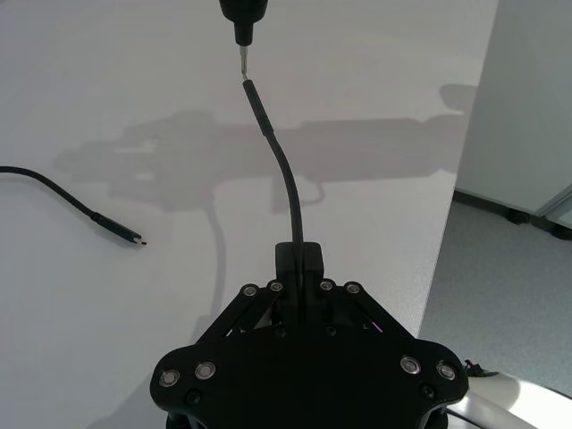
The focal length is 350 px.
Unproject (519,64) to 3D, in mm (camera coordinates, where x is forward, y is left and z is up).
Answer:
(819, -544, 351)

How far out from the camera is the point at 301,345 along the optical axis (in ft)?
0.363

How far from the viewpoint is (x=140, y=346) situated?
20.5 cm

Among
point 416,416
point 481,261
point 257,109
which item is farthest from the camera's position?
point 481,261

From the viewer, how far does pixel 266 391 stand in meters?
0.097

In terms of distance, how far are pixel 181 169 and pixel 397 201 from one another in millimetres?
168

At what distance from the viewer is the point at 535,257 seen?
1151 millimetres

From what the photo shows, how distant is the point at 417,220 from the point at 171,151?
200 millimetres

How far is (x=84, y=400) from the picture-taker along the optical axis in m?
0.189

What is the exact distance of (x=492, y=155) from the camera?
1.041m

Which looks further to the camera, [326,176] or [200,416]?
[326,176]

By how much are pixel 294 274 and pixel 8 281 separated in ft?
0.640

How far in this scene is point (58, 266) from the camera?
230 millimetres

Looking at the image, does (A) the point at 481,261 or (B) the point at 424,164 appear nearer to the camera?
(B) the point at 424,164

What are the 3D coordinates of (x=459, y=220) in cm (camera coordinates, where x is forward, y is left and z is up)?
(123.1, -60.3, -2.2)

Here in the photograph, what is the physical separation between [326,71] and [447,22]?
0.572 ft

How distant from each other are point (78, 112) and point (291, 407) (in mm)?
319

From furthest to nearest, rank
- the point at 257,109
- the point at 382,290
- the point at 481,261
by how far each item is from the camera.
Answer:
the point at 481,261 → the point at 257,109 → the point at 382,290

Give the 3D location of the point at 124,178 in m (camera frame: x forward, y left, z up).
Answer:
(0.271, 0.127, 0.028)

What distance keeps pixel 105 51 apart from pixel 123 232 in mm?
229

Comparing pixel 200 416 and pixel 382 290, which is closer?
pixel 200 416

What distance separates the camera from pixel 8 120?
0.989 ft

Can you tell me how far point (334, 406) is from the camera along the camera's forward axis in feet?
0.303
